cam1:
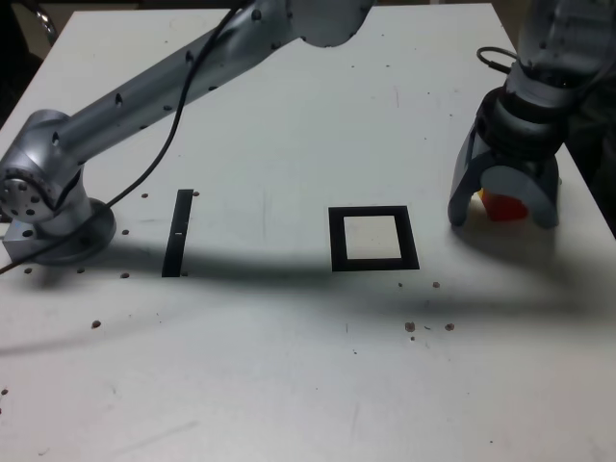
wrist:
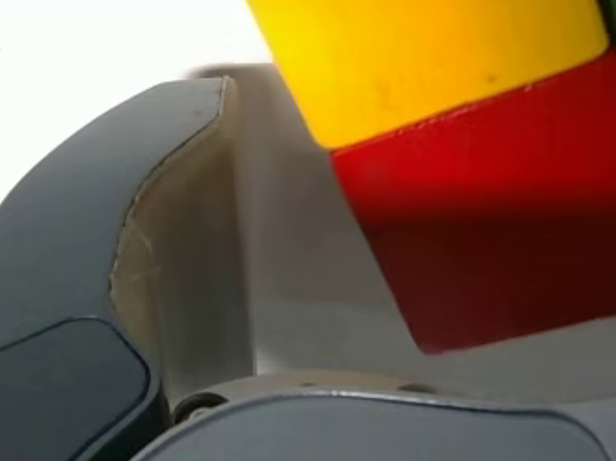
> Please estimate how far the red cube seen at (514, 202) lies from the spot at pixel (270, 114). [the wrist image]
5.6 centimeters.
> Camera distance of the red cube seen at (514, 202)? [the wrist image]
10.8 centimeters.
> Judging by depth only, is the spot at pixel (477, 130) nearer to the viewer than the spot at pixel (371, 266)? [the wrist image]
Yes.
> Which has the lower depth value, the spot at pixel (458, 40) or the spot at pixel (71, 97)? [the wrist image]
The spot at pixel (458, 40).
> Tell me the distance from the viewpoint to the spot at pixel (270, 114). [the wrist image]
14.5 centimeters.
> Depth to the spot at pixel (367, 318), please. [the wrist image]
17.2 centimeters.
